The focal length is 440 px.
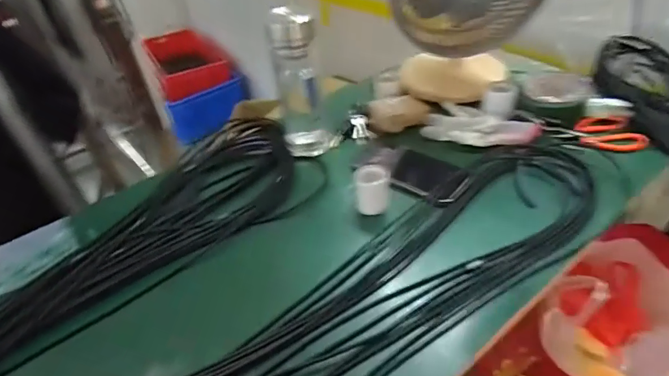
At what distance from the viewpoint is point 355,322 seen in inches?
17.31

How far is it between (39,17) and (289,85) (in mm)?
845

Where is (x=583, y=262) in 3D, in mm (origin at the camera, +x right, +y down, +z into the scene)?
(445, 133, 764)

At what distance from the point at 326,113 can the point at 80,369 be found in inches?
18.25

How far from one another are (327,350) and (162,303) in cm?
20.5

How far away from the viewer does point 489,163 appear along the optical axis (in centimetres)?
58.3

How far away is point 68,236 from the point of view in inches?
23.61

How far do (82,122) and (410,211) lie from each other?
983 millimetres

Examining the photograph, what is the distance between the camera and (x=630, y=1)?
793mm

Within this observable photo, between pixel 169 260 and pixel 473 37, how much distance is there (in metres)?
0.569

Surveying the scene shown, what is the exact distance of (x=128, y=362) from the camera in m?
0.445

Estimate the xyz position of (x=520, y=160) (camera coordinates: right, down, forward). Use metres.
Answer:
(0.252, -0.037, 0.582)

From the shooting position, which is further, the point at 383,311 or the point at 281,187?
the point at 281,187

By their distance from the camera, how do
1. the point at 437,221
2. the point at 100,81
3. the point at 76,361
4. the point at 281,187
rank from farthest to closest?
the point at 100,81, the point at 281,187, the point at 437,221, the point at 76,361

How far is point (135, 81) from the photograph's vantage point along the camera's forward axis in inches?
43.14

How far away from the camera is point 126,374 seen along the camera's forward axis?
17.12 inches

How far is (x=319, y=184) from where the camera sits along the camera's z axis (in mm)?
635

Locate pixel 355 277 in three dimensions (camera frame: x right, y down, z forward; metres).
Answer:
(0.023, 0.099, 0.477)

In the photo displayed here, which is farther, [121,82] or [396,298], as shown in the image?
[121,82]

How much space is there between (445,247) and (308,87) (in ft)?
0.917

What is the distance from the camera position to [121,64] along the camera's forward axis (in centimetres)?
105.3

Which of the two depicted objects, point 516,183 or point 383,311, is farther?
point 516,183

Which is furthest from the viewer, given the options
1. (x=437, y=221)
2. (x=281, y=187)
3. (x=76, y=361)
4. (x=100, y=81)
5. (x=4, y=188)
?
(x=100, y=81)
